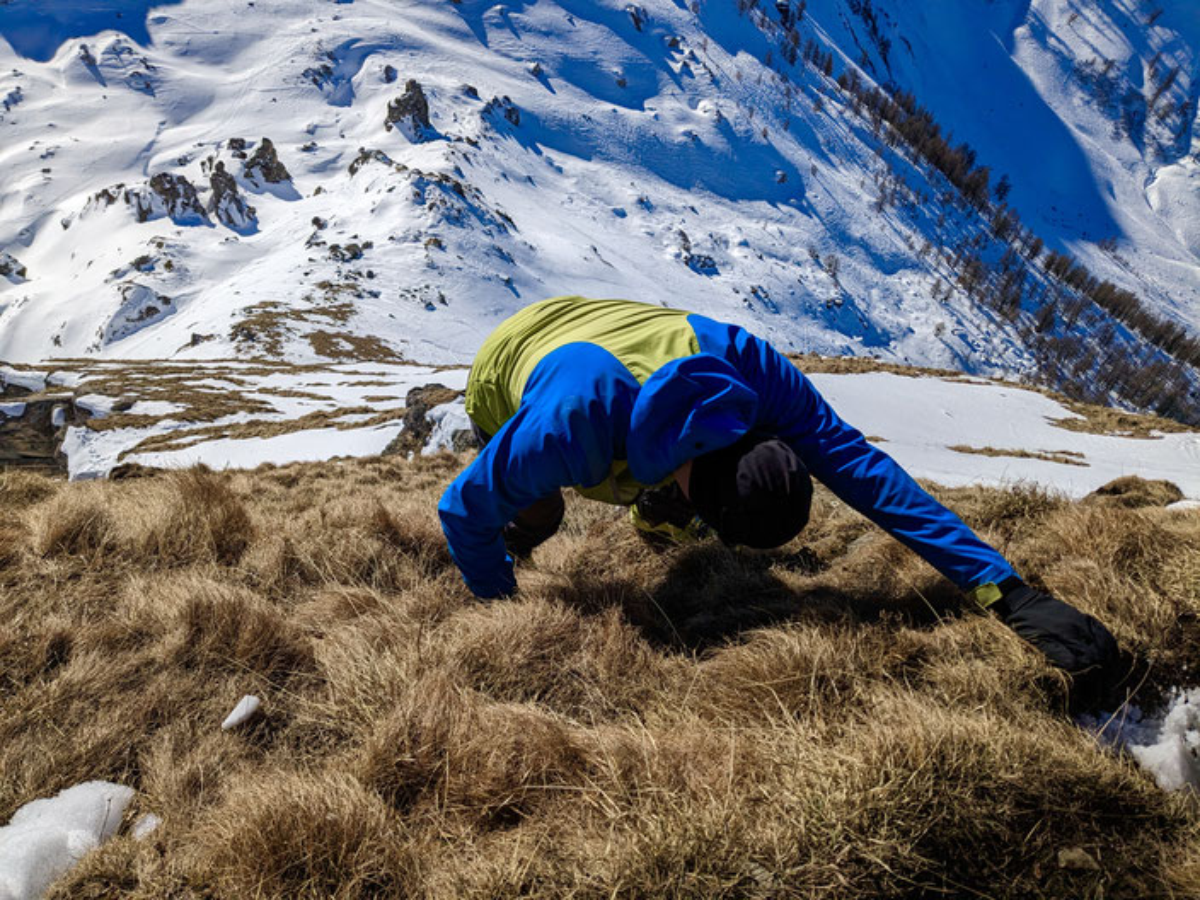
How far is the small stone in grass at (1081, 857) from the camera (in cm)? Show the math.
Endpoints: (1056, 861), (1098, 862)
Actual size ≈ 8.8 cm
Size in pixels = sqrt((1098 - 1056)^2 + (862 - 861)^2) = 42 px
Focal length ≈ 560 px
Distance from the camera = focal length * actual size / size in pixels = 560 * 8.8 / 42 = 117.3 cm
